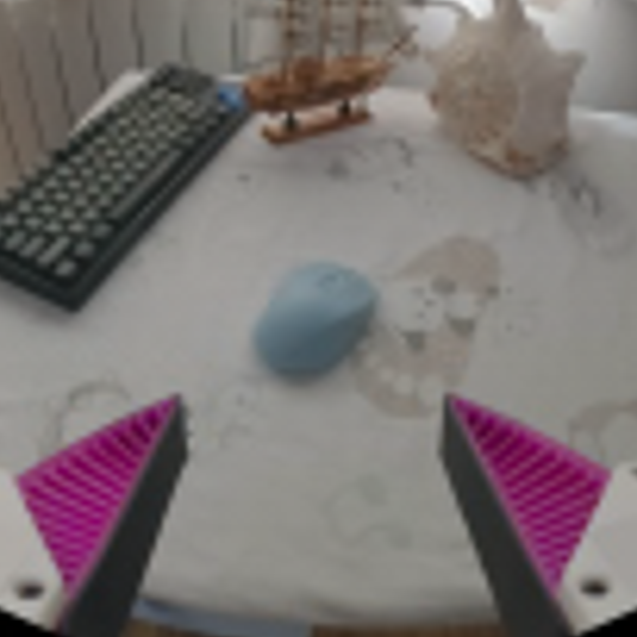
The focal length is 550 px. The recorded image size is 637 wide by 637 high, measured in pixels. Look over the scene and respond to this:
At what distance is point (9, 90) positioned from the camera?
0.846 meters

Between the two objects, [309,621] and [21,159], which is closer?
[309,621]

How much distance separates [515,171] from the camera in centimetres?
52.8

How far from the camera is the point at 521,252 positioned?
45.8cm

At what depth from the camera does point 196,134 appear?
0.505 meters

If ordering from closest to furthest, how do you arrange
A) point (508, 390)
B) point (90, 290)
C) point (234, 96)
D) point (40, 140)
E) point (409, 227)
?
point (508, 390) → point (90, 290) → point (409, 227) → point (234, 96) → point (40, 140)

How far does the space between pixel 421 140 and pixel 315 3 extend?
196mm

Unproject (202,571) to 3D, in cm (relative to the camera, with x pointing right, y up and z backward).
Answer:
(-6.3, -14.5, -27.8)

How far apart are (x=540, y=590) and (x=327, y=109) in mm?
589

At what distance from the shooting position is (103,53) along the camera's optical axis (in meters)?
0.790

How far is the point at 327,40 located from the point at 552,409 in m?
0.400

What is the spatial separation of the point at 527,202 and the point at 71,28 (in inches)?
30.03

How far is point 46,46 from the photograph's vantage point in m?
0.776

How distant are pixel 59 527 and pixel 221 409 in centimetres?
26.1

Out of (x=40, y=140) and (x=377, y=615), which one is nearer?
(x=377, y=615)

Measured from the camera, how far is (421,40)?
2.549 ft

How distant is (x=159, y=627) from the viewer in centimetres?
89.7

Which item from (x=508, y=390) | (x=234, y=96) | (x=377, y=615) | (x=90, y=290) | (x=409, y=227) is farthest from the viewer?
(x=234, y=96)

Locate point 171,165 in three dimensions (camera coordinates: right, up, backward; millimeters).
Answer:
(-135, 136, -472)

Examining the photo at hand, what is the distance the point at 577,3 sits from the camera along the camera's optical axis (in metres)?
0.617

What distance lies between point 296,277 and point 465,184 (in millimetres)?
235

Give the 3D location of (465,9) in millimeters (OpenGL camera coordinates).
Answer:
(231, 464, -721)

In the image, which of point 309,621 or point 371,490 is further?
point 371,490
